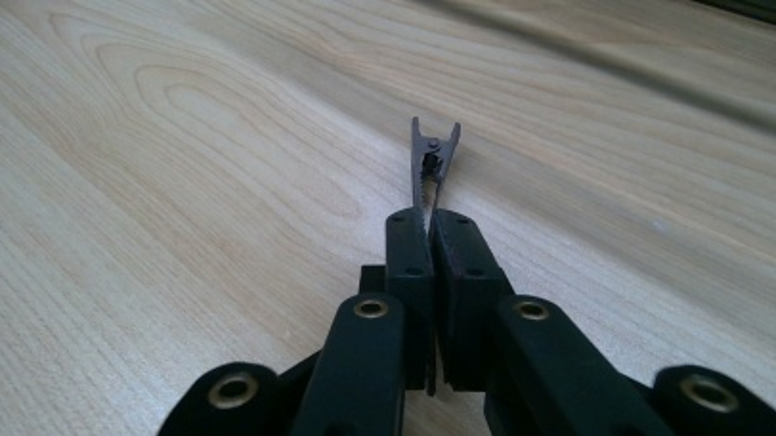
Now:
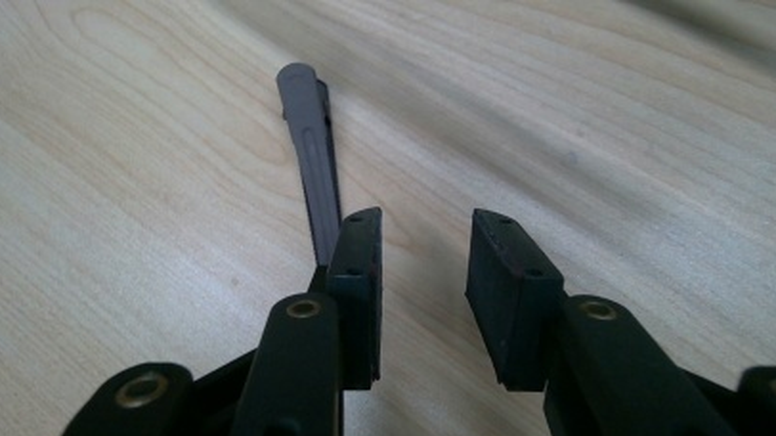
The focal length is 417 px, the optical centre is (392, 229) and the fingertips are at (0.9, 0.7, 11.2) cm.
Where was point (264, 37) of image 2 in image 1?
[343, 111]
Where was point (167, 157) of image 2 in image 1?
[231, 205]
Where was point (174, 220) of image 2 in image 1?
[228, 267]
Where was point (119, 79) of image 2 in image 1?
[197, 138]
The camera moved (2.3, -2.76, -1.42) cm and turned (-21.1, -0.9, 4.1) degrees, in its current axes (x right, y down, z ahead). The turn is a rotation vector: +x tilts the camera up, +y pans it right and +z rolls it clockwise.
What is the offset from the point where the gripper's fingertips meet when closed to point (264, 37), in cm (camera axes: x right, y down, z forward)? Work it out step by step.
Same point in image 1: (343, 111)
Lens distortion: small
Without the rotation = (343, 111) rotated by (21.1, 0.9, -4.1) degrees = (324, -79)
Disparity in y = -79 - 37 = -116 px
Pixels from centre = -79 - 229 = -308 px
Depth = (focal length × move down - pixels from centre × move ahead) / disparity = (417 × (-2.76) - (-308) × (-1.42)) / (-116) = (-1150.92 - 437.36) / (-116) = -1588.28 / (-116) = 13.7 cm
Right of the camera = (x - centre x) × depth / focal length = (264 - 392) × 13.7 / 417 = -4.2 cm
Down from the camera = (y - centre y) × depth / focal length = (37 - 229) × 13.7 / 417 = -6.3 cm
From the fingertips = (right, down, depth) - fingertips = (-4.2, -6.3, 13.7) - (0.9, 0.7, 11.2) = (-5.1, -7.0, 2.5) cm
Between the fingers? no
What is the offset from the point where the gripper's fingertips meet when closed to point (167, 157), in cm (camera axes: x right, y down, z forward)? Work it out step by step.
Same point in image 1: (231, 205)
Lens distortion: small
Without the rotation = (231, 205) rotated by (21.1, 0.9, -4.1) degrees = (217, 54)
Disparity in y = 54 - 157 = -103 px
Pixels from centre = 54 - 229 = -175 px
Depth = (focal length × move down - pixels from centre × move ahead) / disparity = (417 × (-2.76) - (-175) × (-1.42)) / (-103) = (-1150.92 - 248.5) / (-103) = -1399.42 / (-103) = 13.6 cm
Right of the camera = (x - centre x) × depth / focal length = (167 - 392) × 13.6 / 417 = -7.3 cm
Down from the camera = (y - centre y) × depth / focal length = (157 - 229) × 13.6 / 417 = -2.3 cm
From the fingertips = (right, down, depth) - fingertips = (-7.3, -2.3, 13.6) - (0.9, 0.7, 11.2) = (-8.2, -3.0, 2.4) cm
Between the fingers? no
